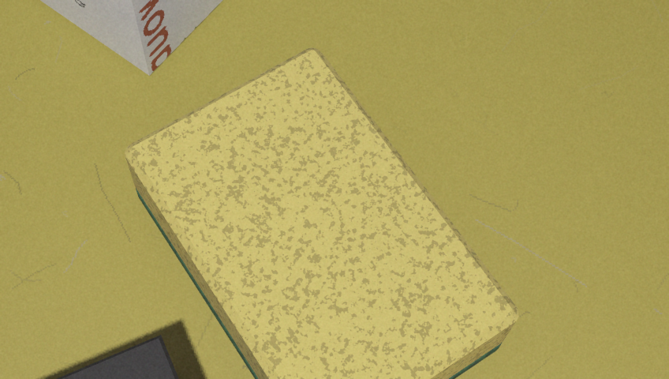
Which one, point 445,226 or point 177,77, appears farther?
point 177,77

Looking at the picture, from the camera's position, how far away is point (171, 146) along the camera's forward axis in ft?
0.87

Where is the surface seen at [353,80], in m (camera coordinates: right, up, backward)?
(0.006, 0.033, -0.307)

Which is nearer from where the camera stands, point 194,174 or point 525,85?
point 194,174

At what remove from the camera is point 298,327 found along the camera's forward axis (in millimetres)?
245

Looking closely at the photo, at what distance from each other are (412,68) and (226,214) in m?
0.09

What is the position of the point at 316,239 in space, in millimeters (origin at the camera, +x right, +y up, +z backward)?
(-4, -12, -255)

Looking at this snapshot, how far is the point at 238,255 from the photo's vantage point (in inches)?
9.94

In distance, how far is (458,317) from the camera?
248 millimetres

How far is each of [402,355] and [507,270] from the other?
0.05m

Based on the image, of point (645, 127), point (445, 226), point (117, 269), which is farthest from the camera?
point (645, 127)

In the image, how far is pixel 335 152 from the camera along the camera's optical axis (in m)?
0.27

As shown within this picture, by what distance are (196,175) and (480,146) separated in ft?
0.29

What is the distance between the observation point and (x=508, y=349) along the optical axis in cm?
27.4

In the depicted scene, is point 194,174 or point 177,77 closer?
point 194,174

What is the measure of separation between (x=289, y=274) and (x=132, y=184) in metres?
0.07

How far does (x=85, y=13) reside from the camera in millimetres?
299

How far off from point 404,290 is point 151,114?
0.10m

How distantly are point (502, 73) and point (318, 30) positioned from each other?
0.06 m

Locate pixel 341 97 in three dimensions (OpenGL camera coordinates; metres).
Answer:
(0.002, 0.024, -0.273)

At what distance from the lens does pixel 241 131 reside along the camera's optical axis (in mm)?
267

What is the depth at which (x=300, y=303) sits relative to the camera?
248 millimetres

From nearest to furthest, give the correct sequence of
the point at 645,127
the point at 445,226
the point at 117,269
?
the point at 445,226, the point at 117,269, the point at 645,127
